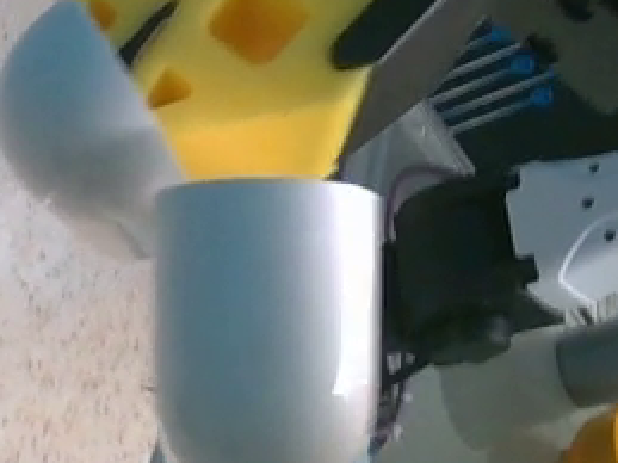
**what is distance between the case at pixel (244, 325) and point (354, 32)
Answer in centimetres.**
4.8 cm.

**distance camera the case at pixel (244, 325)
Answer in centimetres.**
7.9 cm.

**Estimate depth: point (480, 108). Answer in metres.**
0.820 m.

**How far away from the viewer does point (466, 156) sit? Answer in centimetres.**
86.6 cm.

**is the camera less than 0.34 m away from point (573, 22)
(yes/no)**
Yes.

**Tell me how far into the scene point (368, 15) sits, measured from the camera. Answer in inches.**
4.5 in.

